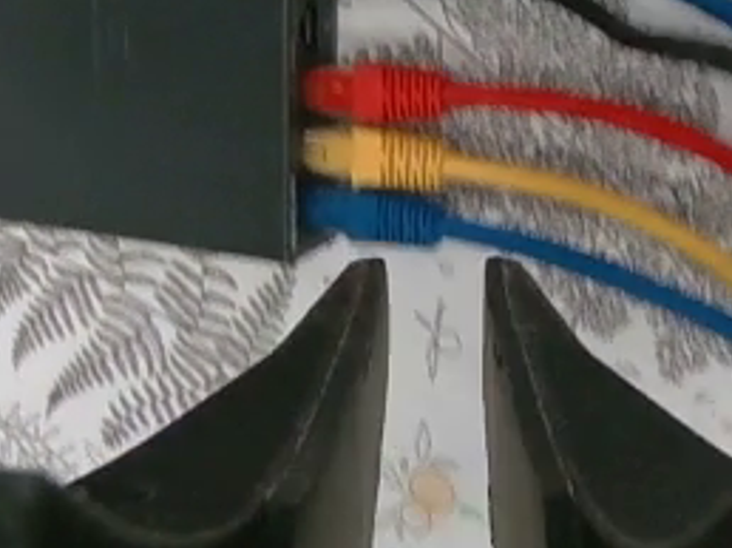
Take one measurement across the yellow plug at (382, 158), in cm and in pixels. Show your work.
Physical span ~ 3.4 cm
Edge pixels: (306, 150), (447, 165)
Apparent span = sqrt((447 - 306)**2 + (165 - 150)**2) = 142 px
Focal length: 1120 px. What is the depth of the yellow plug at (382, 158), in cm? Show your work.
Depth = focal length * physical span / apparent span = 1120 * 3.4 / 142 = 26.8 cm
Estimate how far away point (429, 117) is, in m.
0.270
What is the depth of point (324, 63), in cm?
26.9
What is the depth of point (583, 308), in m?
0.267
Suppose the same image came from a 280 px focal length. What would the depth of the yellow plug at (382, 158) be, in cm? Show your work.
Depth = focal length * physical span / apparent span = 280 * 3.4 / 142 = 6.7 cm
